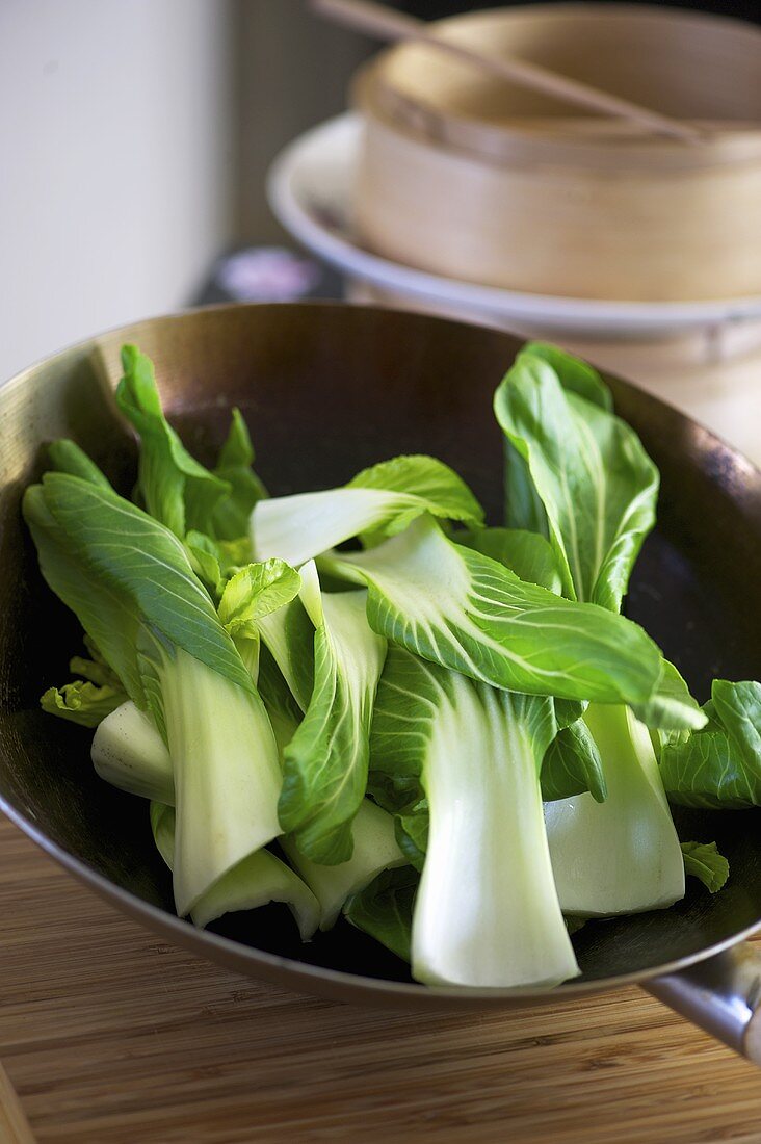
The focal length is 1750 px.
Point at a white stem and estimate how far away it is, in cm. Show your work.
Position in the image: (486, 856)
Edge pixels: (469, 682), (495, 986)
Size in pixels = sqrt((495 - 469)^2 + (986 - 682)^2) = 305 px
True size: about 8.6 cm
Depth = focal length * true size / size in pixels = 1750 * 8.6 / 305 = 49.3 cm
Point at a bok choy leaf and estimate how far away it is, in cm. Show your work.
Position in the image: (165, 668)
Edge pixels: (72, 476), (254, 850)
Size in pixels = sqrt((254 - 72)^2 + (850 - 476)^2) = 416 px
True size: about 13.0 cm
Depth = focal length * true size / size in pixels = 1750 * 13.0 / 416 = 54.7 cm
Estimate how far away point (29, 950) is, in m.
0.558
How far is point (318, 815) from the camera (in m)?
0.501
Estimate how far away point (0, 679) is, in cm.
56.2
